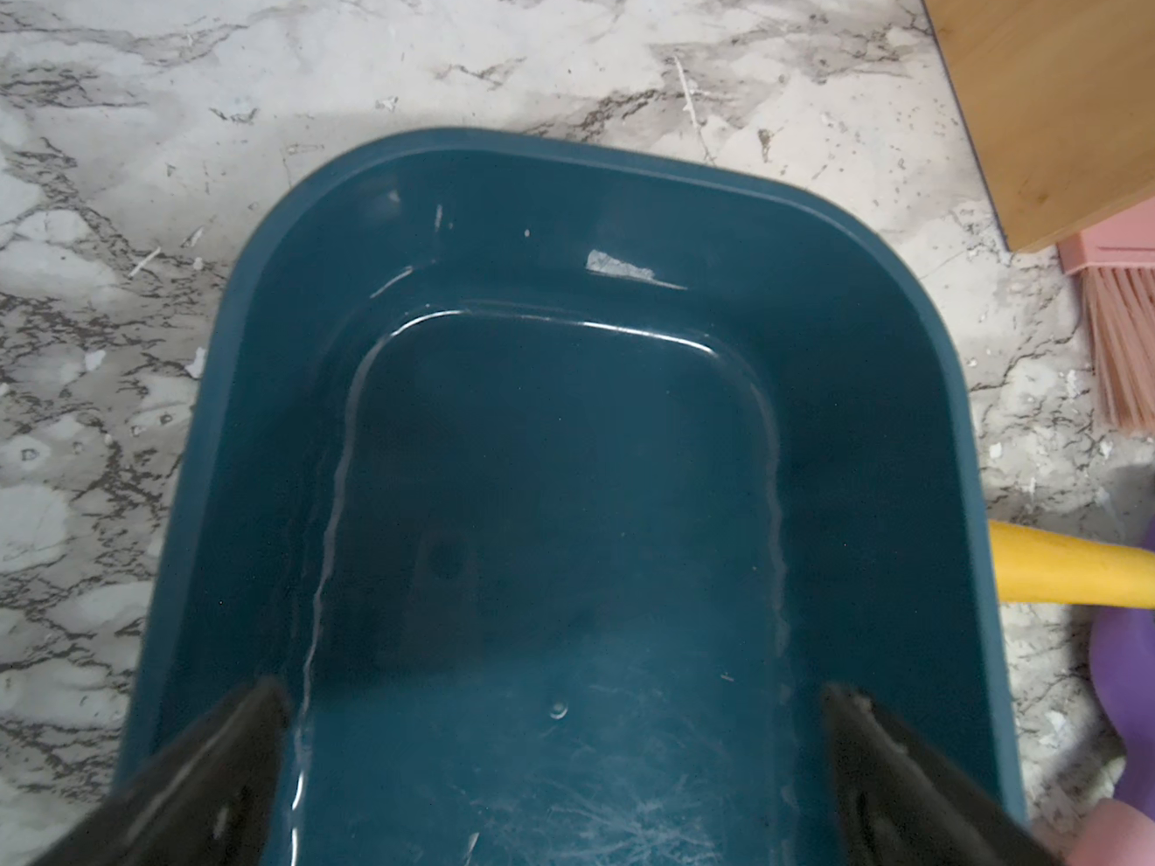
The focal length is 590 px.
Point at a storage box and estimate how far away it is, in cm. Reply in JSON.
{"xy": [520, 211], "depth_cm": 14.7}
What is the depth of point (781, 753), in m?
0.169
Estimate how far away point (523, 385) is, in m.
0.182
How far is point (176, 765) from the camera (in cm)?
7.4
